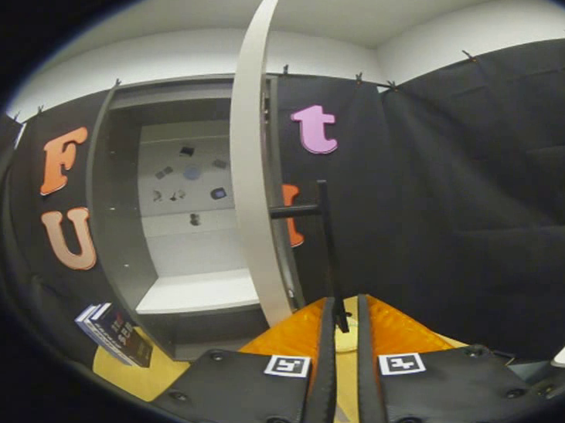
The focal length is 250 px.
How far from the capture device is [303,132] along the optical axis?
1060 mm

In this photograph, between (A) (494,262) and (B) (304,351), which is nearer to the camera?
(B) (304,351)

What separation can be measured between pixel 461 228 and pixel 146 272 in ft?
3.914

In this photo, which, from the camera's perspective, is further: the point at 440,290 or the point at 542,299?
the point at 440,290

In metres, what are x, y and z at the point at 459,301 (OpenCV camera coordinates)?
(0.777, 0.485, 0.875)

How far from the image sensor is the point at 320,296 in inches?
41.06

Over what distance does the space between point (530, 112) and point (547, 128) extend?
111mm

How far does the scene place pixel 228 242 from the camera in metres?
0.771

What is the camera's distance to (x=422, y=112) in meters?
1.064

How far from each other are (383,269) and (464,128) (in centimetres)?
86.6

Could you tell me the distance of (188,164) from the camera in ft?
2.444

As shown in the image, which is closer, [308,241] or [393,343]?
[393,343]

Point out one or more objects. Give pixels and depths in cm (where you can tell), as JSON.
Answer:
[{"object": "thin dark handle bar", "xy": [329, 250]}, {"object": "book", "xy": [116, 333]}, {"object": "cabinet door", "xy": [252, 157]}, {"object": "pale shelf", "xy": [197, 290], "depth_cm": 61.1}]

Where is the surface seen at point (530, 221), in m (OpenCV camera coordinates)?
(0.916, 0.045, 0.608)

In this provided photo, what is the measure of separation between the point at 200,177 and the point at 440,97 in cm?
116.4

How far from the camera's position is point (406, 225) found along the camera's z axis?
1.133 meters

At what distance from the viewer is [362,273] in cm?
109.0

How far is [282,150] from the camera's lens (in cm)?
103.6
